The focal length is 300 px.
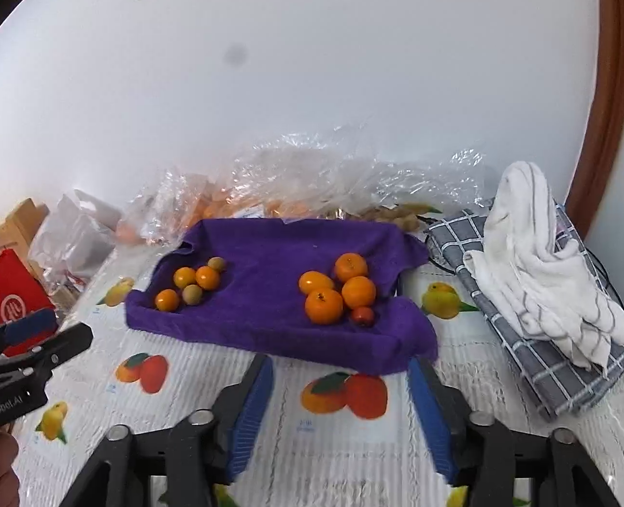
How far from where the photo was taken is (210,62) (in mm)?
416

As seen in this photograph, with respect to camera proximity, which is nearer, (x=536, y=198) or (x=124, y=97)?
(x=536, y=198)

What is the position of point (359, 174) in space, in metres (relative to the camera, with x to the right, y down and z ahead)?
(0.070, -0.123, 0.444)

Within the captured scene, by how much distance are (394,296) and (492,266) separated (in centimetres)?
12.7

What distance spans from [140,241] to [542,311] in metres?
0.637

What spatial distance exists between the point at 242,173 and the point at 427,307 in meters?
0.375

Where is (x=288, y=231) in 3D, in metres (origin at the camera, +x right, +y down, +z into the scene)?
(-0.037, -0.034, 0.456)

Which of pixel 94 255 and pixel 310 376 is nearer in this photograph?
pixel 310 376

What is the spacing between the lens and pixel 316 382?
0.911 feet

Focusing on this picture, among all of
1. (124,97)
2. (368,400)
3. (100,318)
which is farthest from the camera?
(124,97)

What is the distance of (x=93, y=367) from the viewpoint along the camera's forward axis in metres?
0.305

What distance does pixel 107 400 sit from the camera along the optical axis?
0.267 m

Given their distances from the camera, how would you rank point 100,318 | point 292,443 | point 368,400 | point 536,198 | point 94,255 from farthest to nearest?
1. point 94,255
2. point 100,318
3. point 536,198
4. point 368,400
5. point 292,443

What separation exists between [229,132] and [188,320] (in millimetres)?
349

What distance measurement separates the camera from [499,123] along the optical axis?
0.403 meters

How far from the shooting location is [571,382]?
195 millimetres

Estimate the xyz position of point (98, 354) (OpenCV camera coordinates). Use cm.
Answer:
(-30.7, 12.9, 32.3)

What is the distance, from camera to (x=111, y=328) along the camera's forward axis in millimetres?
361

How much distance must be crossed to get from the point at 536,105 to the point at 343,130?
1.147 ft

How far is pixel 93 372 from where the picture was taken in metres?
0.300

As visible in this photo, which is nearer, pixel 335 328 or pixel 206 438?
pixel 206 438

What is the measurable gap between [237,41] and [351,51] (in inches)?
7.31

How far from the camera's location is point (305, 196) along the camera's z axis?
0.468 metres
